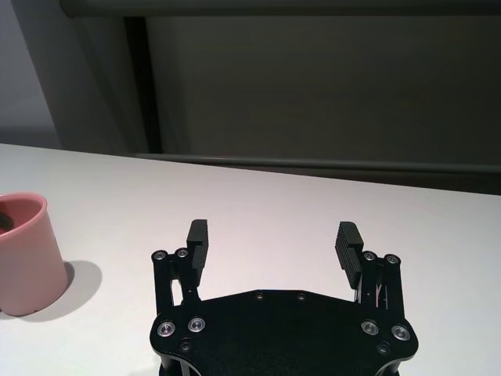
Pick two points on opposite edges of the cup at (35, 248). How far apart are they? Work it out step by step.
Actual span ≈ 9.7 cm
Endpoints: (35, 194), (35, 312)
Span in the image = 312 − 194 = 118 px
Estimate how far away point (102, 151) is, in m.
0.761
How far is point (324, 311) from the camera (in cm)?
10.9
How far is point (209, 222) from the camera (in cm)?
36.3
